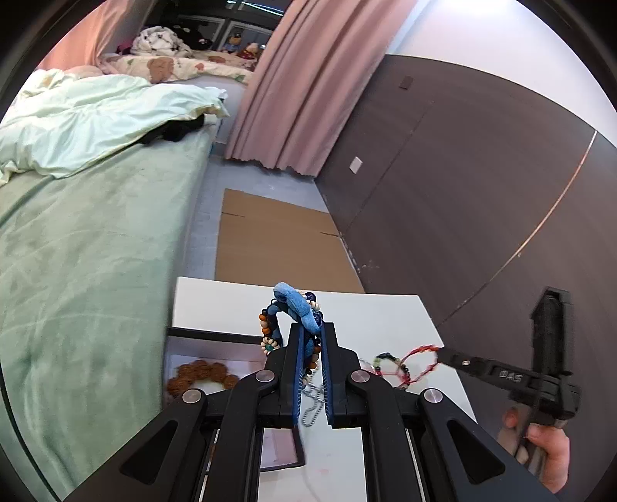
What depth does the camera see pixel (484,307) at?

approximately 583 millimetres

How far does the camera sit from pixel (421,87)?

approximately 834 millimetres

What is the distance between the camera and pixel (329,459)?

approximately 184 millimetres

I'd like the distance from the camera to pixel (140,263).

approximately 239 millimetres

